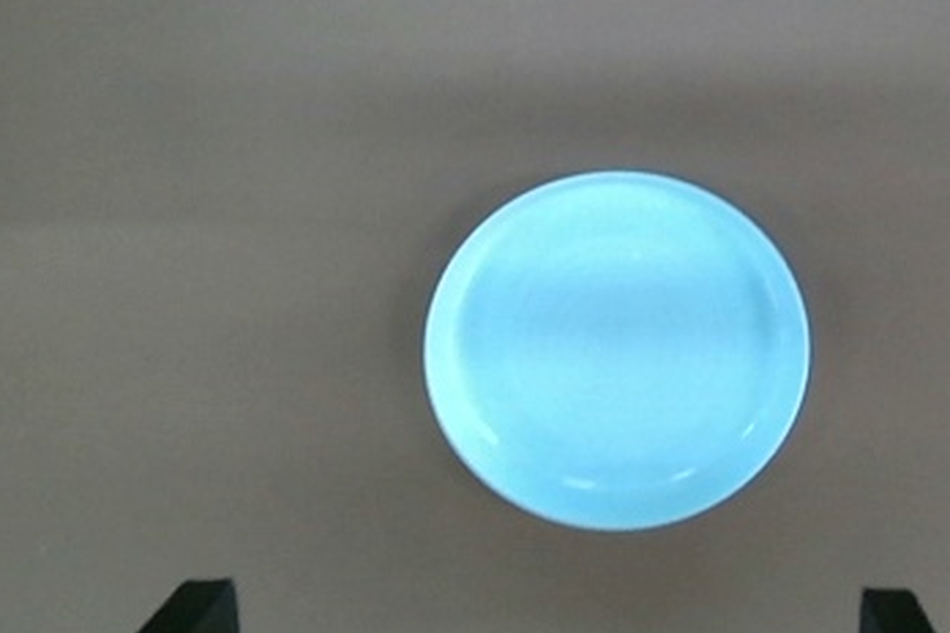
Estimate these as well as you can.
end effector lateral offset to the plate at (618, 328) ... right: 0.9 cm
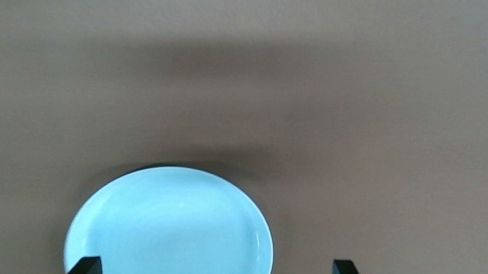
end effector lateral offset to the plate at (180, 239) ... left: 4.9 cm
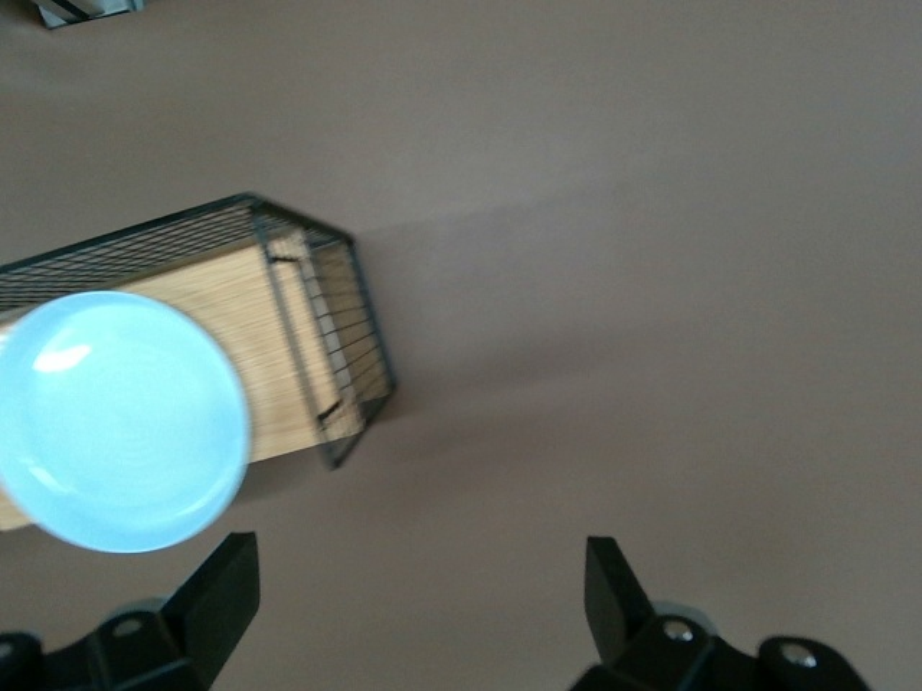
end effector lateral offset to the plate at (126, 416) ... left: 22.3 cm
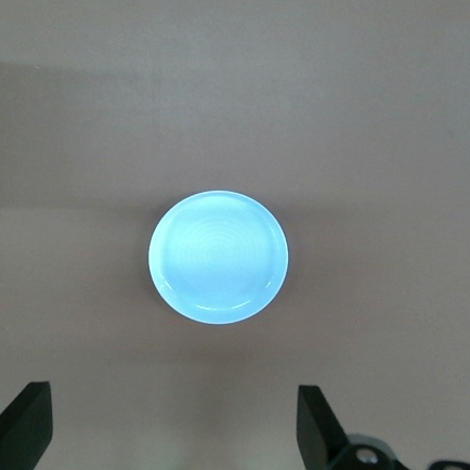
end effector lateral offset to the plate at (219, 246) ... right: 3.2 cm
